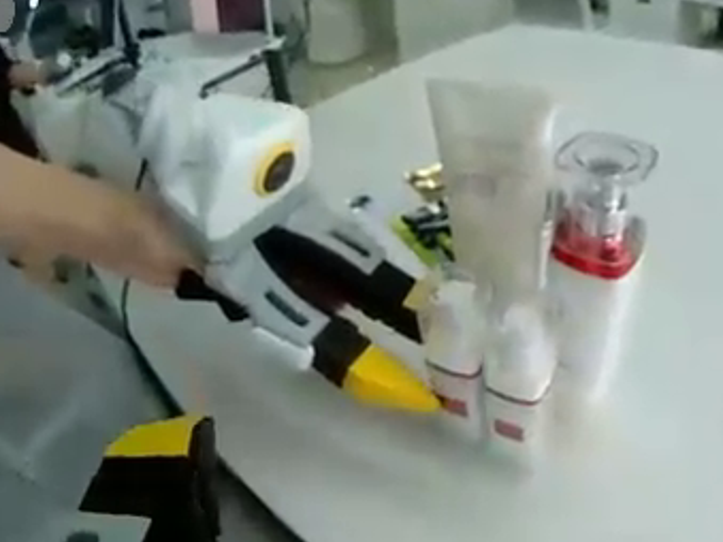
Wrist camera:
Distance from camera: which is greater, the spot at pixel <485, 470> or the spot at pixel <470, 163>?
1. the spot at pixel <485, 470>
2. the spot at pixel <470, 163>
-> 1
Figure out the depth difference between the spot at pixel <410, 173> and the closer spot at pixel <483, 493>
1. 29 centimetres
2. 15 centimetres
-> 1
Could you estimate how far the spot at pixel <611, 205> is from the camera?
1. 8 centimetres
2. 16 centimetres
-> 2
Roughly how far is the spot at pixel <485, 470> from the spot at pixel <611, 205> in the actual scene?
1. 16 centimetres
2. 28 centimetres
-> 1
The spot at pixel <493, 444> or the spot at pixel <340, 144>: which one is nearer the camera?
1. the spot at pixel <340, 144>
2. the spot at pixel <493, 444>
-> 2
